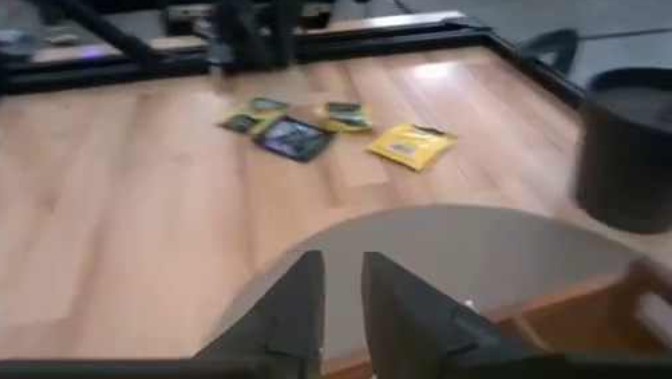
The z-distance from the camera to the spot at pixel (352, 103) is 54.9 centimeters.
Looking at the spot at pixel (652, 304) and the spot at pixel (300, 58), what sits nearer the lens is the spot at pixel (652, 304).
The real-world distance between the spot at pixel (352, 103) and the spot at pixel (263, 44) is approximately 16.6 centimeters.
